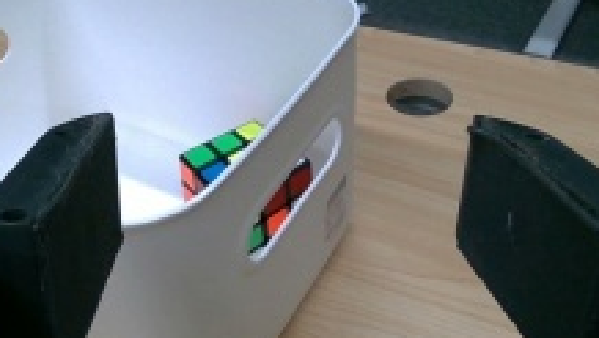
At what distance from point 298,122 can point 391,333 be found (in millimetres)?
143

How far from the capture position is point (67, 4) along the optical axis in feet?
1.31

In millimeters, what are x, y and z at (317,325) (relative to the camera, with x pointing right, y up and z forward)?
(9, -84, 330)

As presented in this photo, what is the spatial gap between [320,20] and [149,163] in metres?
0.18

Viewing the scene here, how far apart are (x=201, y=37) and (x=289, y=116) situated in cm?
15.9

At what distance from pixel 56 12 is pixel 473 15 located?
1.56 metres

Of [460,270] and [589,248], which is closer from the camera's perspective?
[589,248]

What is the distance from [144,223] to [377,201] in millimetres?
227

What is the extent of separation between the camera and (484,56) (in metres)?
0.51

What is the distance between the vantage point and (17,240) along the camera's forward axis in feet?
0.21

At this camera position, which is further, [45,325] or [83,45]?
[83,45]

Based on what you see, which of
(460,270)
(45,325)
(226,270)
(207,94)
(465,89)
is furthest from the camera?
(465,89)

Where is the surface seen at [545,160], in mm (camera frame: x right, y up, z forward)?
(34, 1, 86)

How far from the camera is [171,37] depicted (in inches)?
14.90

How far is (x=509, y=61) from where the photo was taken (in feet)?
1.64

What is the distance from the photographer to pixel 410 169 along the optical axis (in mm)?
414

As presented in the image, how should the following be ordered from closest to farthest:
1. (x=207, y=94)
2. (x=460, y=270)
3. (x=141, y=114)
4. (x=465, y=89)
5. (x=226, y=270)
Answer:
(x=226, y=270)
(x=460, y=270)
(x=207, y=94)
(x=141, y=114)
(x=465, y=89)

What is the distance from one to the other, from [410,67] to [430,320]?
0.24 meters

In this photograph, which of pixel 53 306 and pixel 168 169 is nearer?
pixel 53 306

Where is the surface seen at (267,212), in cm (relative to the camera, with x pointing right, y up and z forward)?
(-1.8, -2.4, 32.8)

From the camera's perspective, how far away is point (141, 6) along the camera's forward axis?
1.228 ft

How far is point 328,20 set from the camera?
1.020 feet

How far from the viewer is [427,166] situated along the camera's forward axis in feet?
1.37
